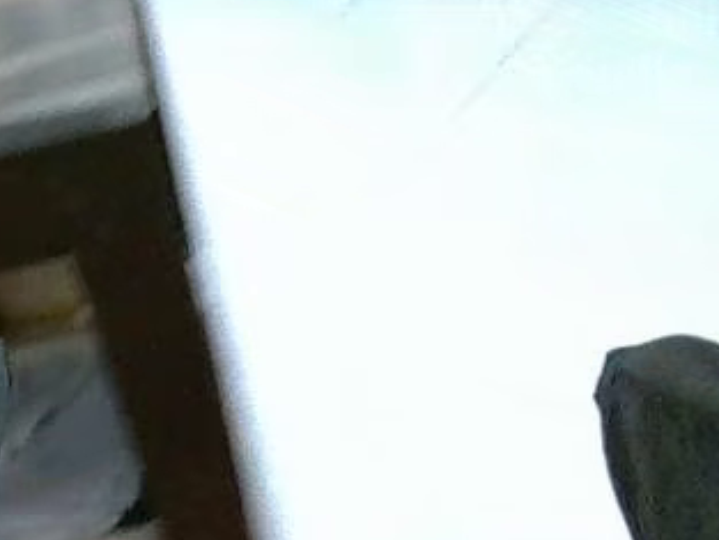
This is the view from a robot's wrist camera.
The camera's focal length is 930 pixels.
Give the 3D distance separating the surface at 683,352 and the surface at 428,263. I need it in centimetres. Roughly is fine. roughly 16 centimetres
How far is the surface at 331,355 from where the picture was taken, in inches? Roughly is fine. roughly 9 inches
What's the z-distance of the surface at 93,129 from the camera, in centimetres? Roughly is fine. roughly 43 centimetres
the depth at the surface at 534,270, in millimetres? roughly 247 millimetres
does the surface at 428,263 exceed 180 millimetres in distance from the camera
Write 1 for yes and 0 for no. 1
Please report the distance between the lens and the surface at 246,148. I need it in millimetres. roughly 341 millimetres
